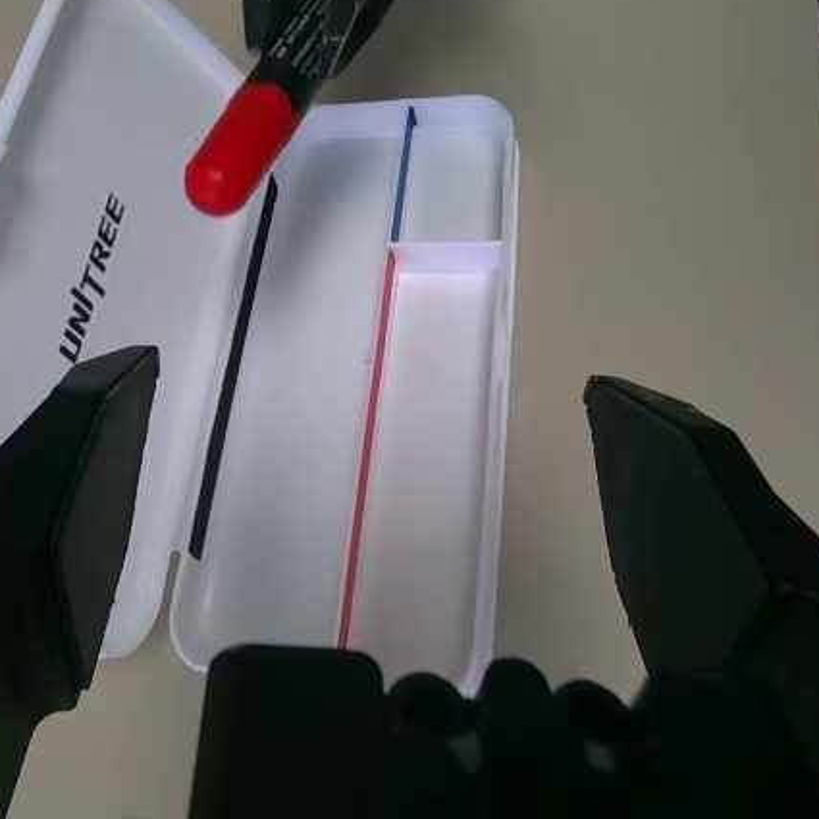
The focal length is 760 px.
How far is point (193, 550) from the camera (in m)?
0.22
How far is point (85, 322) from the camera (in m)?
0.21
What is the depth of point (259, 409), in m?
0.23
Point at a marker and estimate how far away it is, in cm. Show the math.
Location: (259, 120)
Endpoints: (247, 80), (302, 115)
Apparent span = √((302 - 247)² + (115 - 80)²) = 65 px
Physical span ≈ 1.6 cm
Depth = focal length × physical span / apparent span = 760 × 1.6 / 65 = 18.7 cm
